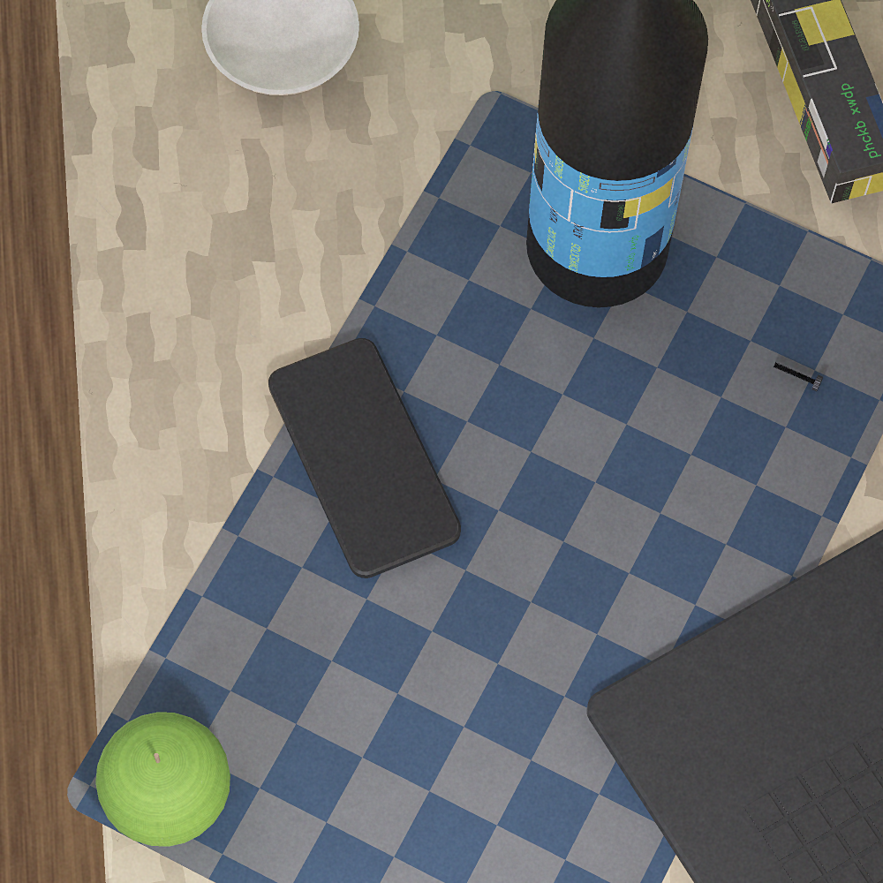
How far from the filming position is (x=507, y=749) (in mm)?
1479

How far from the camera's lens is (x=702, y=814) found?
1.452 m

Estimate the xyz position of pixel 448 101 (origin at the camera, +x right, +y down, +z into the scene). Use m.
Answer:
(0.004, -0.215, 1.654)

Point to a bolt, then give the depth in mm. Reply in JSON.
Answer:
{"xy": [801, 376], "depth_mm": 1570}

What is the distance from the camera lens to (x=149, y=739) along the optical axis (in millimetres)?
1410

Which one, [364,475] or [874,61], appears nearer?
[364,475]

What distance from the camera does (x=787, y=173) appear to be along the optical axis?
5.366 ft

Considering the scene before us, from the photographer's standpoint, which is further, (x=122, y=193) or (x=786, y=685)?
(x=122, y=193)

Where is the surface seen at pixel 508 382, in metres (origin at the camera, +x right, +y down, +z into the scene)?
(0.040, -0.035, 1.573)

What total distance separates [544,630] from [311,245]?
28.8 centimetres

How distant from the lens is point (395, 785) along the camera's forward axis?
57.85 inches

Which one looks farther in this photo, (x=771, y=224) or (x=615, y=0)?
(x=771, y=224)

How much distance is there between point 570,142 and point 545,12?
10.72 inches

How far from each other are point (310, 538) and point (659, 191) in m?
0.287

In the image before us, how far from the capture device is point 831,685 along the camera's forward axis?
1.484 meters

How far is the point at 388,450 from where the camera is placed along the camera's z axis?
154.4 centimetres

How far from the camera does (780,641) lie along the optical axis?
149.5cm

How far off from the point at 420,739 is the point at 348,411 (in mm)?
206
